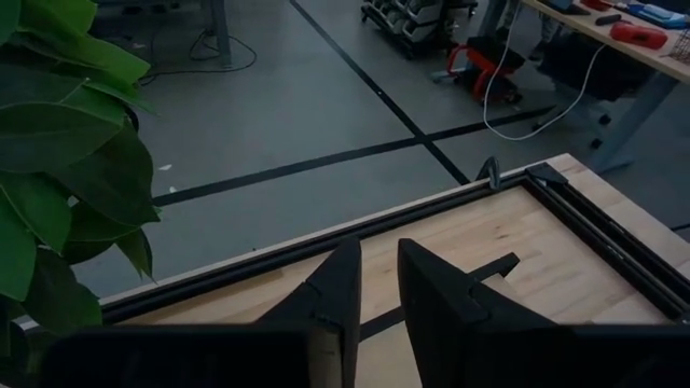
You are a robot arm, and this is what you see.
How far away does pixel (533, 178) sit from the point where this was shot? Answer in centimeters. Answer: ~68.0cm
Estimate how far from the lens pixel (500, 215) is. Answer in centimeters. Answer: ~62.4cm
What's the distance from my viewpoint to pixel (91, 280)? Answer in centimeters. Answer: ~134.1cm
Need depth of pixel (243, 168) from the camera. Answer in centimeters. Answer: ~191.6cm
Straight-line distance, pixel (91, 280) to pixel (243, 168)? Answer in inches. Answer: ~33.9in
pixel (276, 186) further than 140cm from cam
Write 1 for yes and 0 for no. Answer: 1
